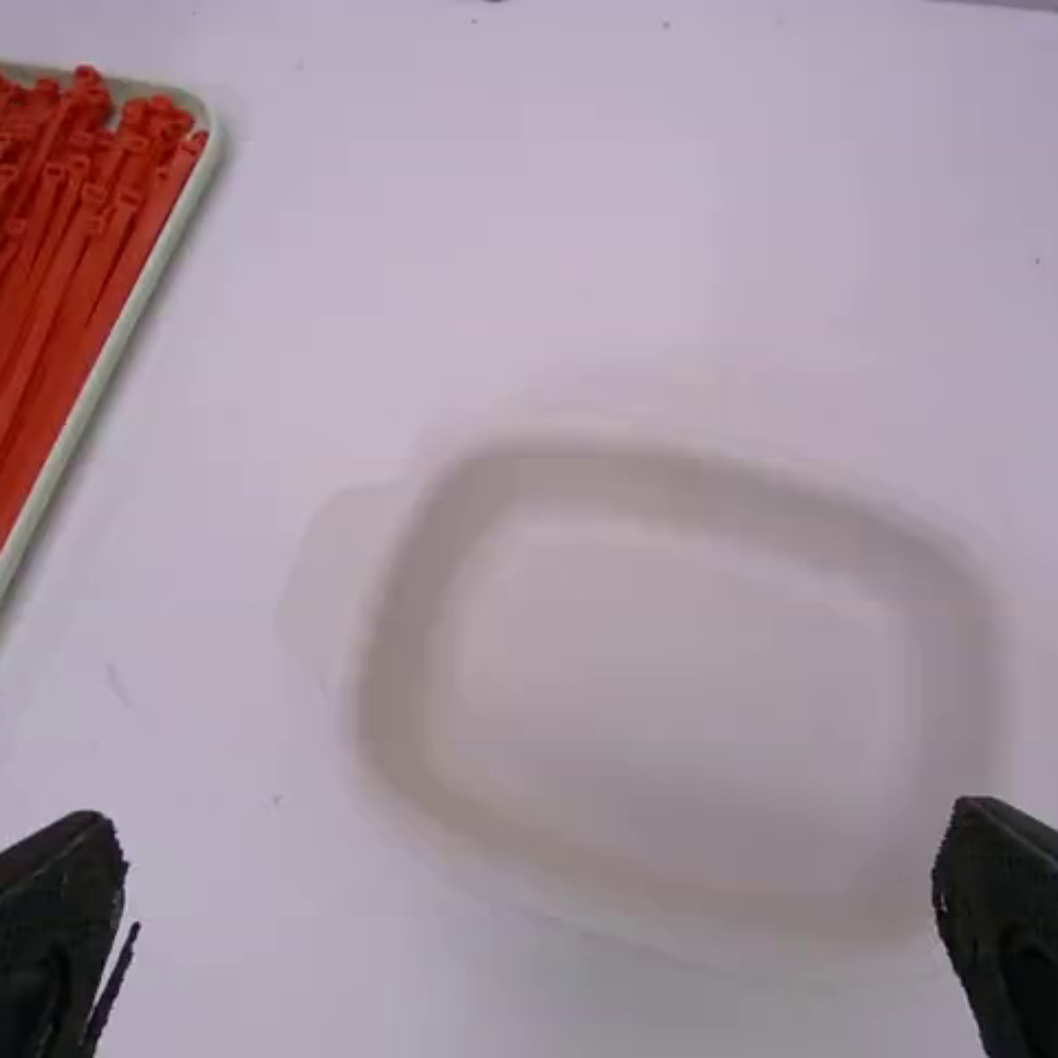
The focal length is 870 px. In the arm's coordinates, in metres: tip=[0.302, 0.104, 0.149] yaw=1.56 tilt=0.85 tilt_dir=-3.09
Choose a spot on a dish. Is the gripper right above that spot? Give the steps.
Dish: at (679, 664)
Spot straight below the gripper: (577, 879)
Error right in the picture: about 0.034 m
Error up in the picture: about 0.066 m
Picture right, in the arm's axes = (cos(yaw), sin(yaw)) = (cos(1.56), sin(1.56)) = (0.011, 1.000)
Picture up, in the arm's axes = (-sin(yaw), cos(yaw)) = (-1.000, 0.011)
Move = error right * picture right + error up * picture up = 0.034 * (0.011, 1.000) + 0.066 * (-1.000, 0.011) = (-0.066, 0.035) m
New position = tip + move = (0.302, 0.104) + (-0.066, 0.035) = (0.236, 0.139) m
Length of the move = sqrt((-0.066)^2 + 0.035^2) = 0.075 m
Lined up (within 0.02 m)? 0.075 >= 0.02, so no
